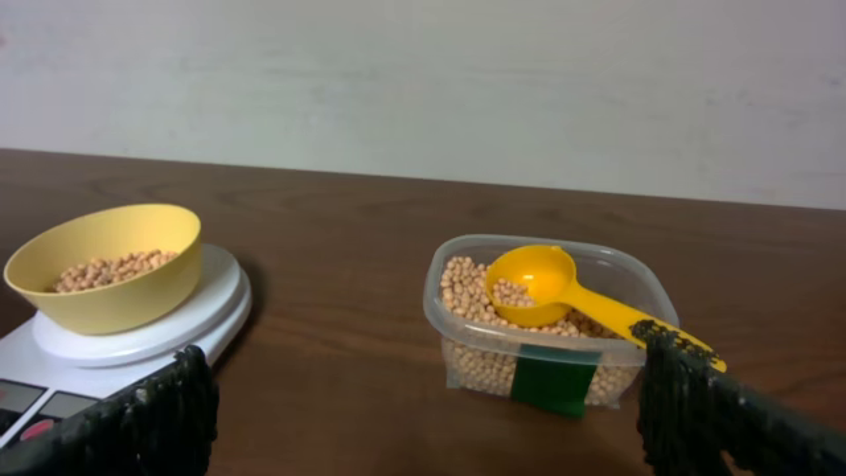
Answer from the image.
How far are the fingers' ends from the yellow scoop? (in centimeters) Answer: around 24.6 centimeters
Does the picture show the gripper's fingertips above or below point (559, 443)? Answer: above
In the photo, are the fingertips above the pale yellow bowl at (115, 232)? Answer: no
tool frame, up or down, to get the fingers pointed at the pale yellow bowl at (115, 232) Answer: down
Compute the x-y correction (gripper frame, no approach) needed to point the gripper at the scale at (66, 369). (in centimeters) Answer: left by 23.3 centimeters, then down by 12.5 centimeters
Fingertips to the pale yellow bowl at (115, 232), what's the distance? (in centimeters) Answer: around 34.8 centimeters
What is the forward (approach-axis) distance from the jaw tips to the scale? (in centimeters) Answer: around 14.4 centimeters
